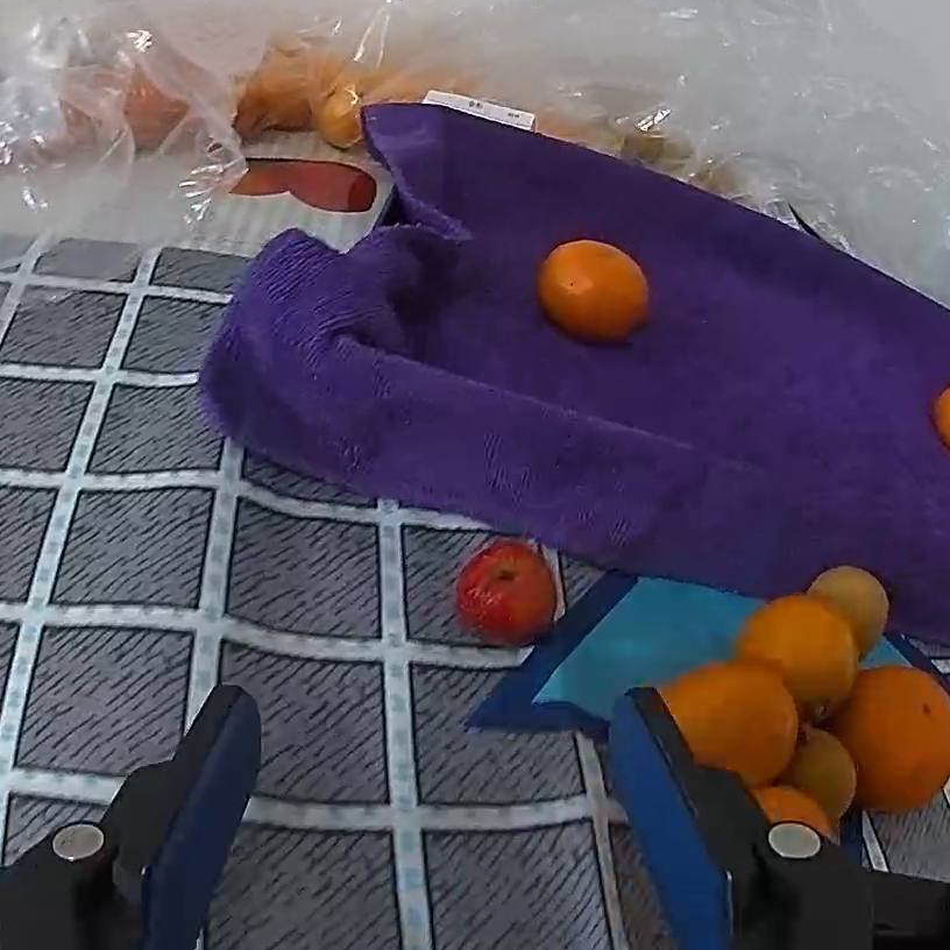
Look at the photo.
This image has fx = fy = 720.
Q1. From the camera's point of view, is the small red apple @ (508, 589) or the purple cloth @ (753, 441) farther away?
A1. The purple cloth

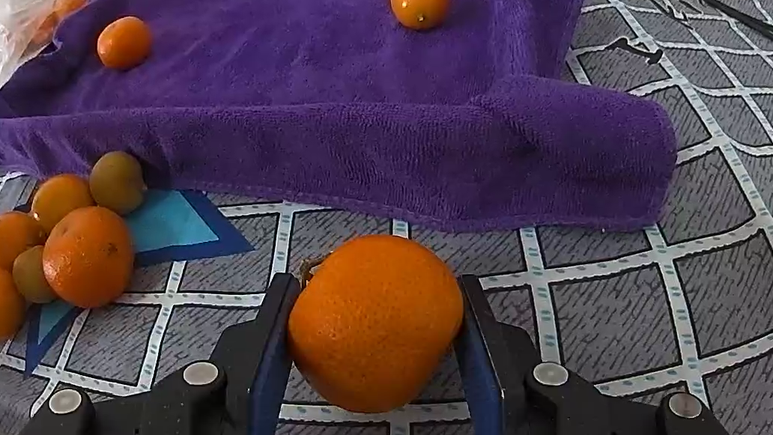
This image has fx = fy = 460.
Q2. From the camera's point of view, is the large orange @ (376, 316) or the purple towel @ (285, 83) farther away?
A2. The purple towel

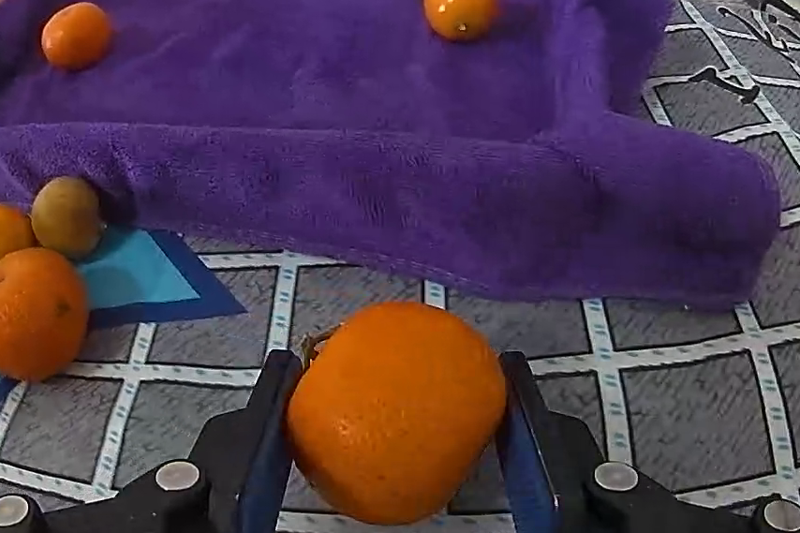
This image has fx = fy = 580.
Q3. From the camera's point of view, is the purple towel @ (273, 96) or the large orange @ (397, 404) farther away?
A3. The purple towel

